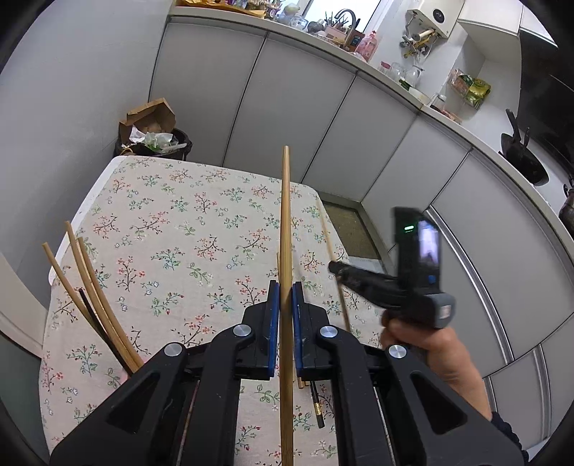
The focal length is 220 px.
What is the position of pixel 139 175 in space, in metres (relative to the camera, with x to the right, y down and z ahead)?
(-0.340, -0.135, 0.411)

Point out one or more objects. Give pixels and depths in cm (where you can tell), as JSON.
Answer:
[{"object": "floral table", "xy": [172, 229], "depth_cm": 36.5}, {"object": "cluttered counter", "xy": [413, 75], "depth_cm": 102.4}, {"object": "wooden chopstick", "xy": [286, 222]}, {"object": "cardboard box", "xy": [153, 133], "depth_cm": 51.8}, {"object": "dark chopstick", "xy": [316, 409], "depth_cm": 24.0}]

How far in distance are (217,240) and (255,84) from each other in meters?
0.686

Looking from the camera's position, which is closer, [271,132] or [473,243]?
[473,243]

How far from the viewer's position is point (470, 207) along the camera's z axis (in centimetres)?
61.1

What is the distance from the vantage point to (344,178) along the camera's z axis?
113.2 centimetres

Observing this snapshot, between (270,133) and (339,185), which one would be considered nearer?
(270,133)

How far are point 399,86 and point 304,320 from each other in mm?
1092

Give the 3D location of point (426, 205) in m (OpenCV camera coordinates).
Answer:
(0.611, -0.129, 0.825)

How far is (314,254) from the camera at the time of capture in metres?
0.467

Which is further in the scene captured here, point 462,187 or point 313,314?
point 462,187

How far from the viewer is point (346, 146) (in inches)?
38.80

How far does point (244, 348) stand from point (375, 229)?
3.867 ft

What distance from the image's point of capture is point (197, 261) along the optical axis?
347 mm

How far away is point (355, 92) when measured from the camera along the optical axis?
2.573 ft

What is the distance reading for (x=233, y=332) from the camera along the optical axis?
7.7cm

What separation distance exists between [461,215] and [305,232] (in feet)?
2.128

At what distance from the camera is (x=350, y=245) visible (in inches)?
42.83
